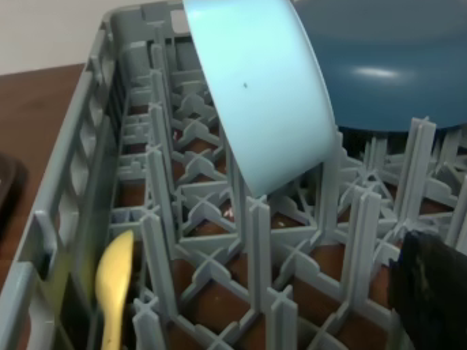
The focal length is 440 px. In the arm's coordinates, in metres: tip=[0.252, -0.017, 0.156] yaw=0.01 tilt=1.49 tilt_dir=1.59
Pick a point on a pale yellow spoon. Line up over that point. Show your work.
Pale yellow spoon: at (115, 264)
Spot straight below the gripper: below the image
Gap right in the image ≈ -0.051 m
Gap up in the image ≈ 0.115 m
Image right, in the arm's axes = (cos(yaw), sin(yaw)) = (cos(0.01), sin(0.01)) = (1.000, 0.010)
Image up, in the arm's axes = (-sin(yaw), cos(yaw)) = (-0.010, 1.000)
Move = gap right * image right + gap up * image up = -0.051 * (1.000, 0.010) + 0.115 * (-0.010, 1.000) = (-0.052, 0.114) m
Target = tip + move = (0.252, -0.017) + (-0.052, 0.114) = (0.200, 0.097) m
Length of the move = sqrt((-0.052)^2 + 0.114^2) = 0.125 m
Lined up already (within 0.02 m)? 0.125 >= 0.02, so no
